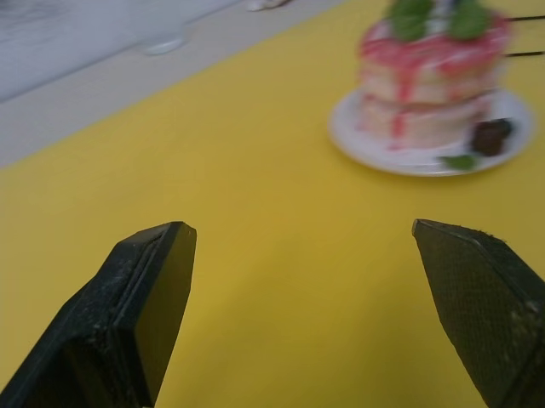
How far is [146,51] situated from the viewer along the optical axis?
52.0 centimetres

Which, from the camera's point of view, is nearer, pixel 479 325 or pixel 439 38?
pixel 479 325

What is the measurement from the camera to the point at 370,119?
7.68 inches

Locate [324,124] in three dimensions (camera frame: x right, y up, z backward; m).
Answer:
(0.038, 0.061, -0.250)

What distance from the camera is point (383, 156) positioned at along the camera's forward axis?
0.624ft

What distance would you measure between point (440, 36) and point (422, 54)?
1.1 centimetres

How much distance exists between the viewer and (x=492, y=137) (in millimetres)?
181

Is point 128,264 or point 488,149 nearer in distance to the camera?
point 128,264

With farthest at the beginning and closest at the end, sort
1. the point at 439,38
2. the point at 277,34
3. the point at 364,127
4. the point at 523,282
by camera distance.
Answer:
the point at 277,34
the point at 364,127
the point at 439,38
the point at 523,282

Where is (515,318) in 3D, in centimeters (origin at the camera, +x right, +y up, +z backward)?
(4.4, -2.0, -6.0)

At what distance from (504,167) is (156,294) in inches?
7.85

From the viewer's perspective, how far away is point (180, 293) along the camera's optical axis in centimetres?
8.3

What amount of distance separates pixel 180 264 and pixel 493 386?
2.82 inches

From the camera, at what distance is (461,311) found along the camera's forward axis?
0.251 ft

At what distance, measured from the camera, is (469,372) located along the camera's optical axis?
7.4 cm

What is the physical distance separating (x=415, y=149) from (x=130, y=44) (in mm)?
541

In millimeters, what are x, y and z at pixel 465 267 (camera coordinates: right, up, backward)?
(43, -14, -75)

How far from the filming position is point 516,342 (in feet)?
0.199

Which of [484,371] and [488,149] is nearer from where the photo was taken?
[484,371]

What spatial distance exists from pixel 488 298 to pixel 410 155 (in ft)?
0.432

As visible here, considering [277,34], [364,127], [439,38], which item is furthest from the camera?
[277,34]

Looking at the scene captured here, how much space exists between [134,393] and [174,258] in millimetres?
28

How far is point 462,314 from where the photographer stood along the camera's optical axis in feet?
0.250
